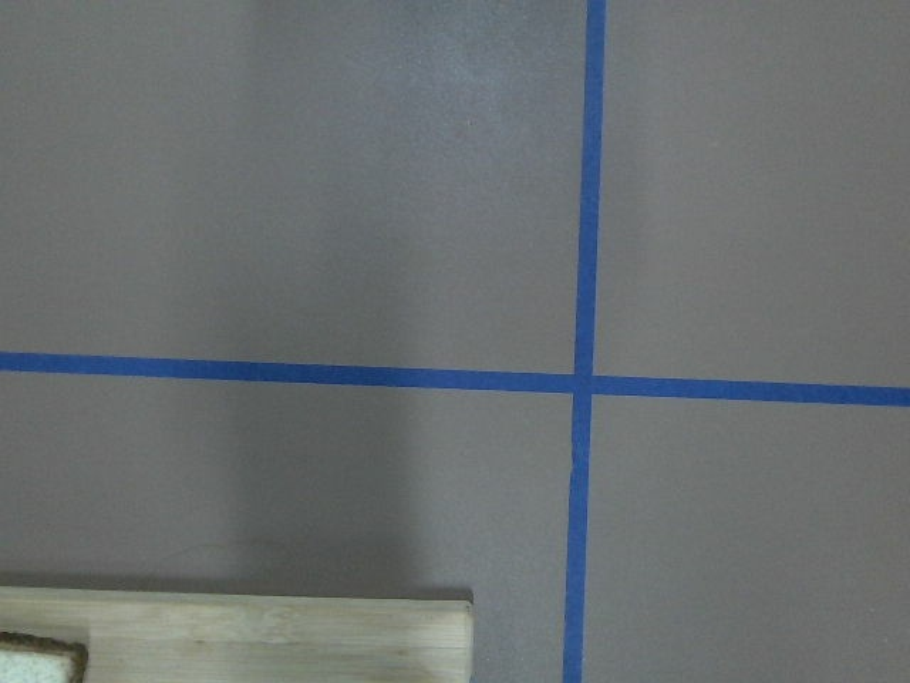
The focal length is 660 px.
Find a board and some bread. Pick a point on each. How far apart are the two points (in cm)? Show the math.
Board: at (144, 636), depth ≈ 32.8 cm
Bread: at (30, 658), depth ≈ 31.5 cm
Gap across the image ≈ 5.0 cm
Depth gap = 32.8 - 31.5 = 1.3 cm
Total distance = √(gap across the image² + depth gap²) = √(5.0² + 1.3²) = 5.2 cm
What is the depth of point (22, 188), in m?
0.351
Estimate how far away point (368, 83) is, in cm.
34.9
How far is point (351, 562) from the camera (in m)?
0.345
